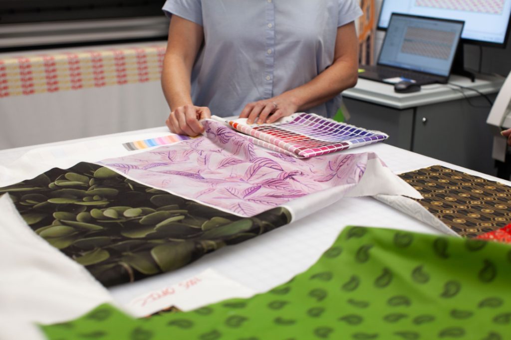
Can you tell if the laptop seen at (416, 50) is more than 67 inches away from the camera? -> Yep
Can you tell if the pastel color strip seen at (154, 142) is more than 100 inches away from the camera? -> Nope
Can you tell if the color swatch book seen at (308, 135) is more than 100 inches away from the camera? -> Nope
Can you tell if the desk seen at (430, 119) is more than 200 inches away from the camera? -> Nope
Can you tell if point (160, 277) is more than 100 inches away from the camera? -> Nope
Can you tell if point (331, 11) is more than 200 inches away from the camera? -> Nope
